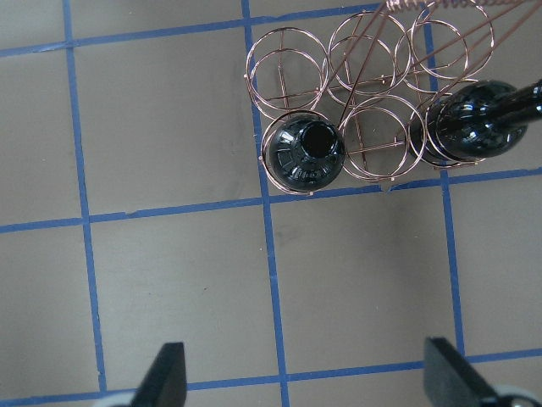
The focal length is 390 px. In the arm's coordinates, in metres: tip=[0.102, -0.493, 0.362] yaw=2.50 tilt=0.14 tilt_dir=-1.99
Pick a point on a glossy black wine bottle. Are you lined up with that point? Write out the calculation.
Glossy black wine bottle: at (480, 122)
Going straight down, the gripper lands at: (292, 259)
Error right in the picture ~ 0.167 m
Error up in the picture ~ 0.136 m
Picture right, in the arm's axes = (cos(yaw), sin(yaw)) = (cos(2.50), sin(2.50)) = (-0.801, 0.598)
Picture up, in the arm's axes = (-sin(yaw), cos(yaw)) = (-0.598, -0.801)
Move = error right * picture right + error up * picture up = 0.167 * (-0.801, 0.598) + 0.136 * (-0.598, -0.801) = (-0.215, -0.009) m
Target = tip + move = (0.102, -0.493) + (-0.215, -0.009) = (-0.113, -0.502) m
Length of the move = sqrt((-0.215)**2 + (-0.009)**2) = 0.215 m
Lined up (within 0.02 m)? 0.215 >= 0.02, so no
